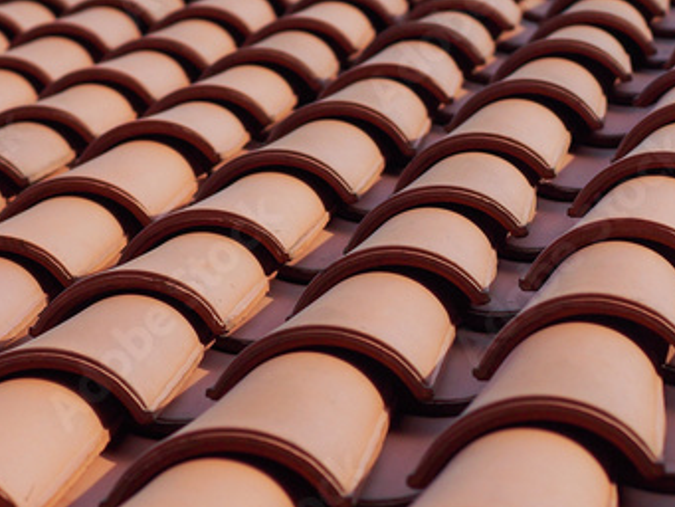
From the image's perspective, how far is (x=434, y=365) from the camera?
2.71 meters

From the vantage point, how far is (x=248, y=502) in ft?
7.39

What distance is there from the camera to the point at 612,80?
157 inches

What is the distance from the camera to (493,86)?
3.77m

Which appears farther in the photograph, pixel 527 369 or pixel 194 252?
pixel 194 252

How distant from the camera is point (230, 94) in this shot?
3926 millimetres

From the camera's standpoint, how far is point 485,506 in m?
2.03

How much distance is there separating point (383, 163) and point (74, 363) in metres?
1.27

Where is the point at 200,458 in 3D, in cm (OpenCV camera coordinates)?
(-22, 33, 234)

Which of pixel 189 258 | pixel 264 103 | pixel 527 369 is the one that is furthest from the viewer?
pixel 264 103

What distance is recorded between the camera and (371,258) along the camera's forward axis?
9.42 ft

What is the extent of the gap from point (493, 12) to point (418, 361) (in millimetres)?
2062

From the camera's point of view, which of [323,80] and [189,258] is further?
[323,80]

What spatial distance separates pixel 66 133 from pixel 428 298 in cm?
151

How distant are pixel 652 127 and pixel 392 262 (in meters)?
0.90

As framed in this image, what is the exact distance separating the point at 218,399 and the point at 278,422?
35 cm

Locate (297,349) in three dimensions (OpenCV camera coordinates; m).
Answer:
(-0.07, 0.17, 2.62)

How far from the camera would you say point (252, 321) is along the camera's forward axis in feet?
10.1

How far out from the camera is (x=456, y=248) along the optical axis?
9.64ft

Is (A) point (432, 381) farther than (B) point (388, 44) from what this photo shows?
No

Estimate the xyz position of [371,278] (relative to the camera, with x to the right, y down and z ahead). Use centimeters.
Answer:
(7, 5, 284)

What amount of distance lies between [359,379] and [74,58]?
7.71 feet

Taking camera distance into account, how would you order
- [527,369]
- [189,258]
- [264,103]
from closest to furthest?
1. [527,369]
2. [189,258]
3. [264,103]
